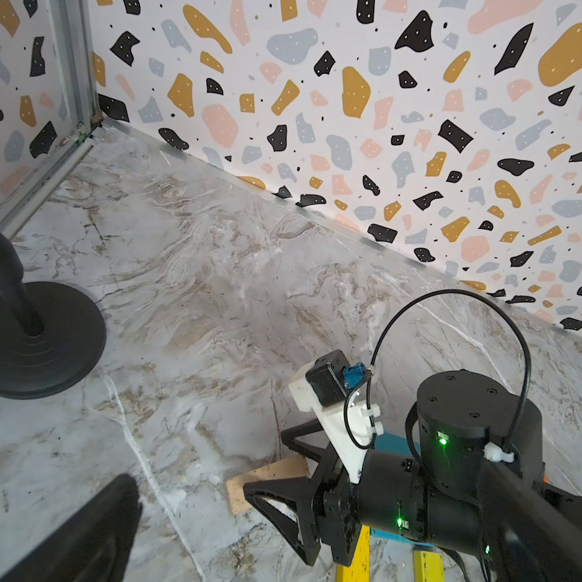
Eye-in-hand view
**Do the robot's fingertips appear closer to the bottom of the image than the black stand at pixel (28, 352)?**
yes

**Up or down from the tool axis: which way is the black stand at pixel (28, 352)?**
down

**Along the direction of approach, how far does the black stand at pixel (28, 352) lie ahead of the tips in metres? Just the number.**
0.19

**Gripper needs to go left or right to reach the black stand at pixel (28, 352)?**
left

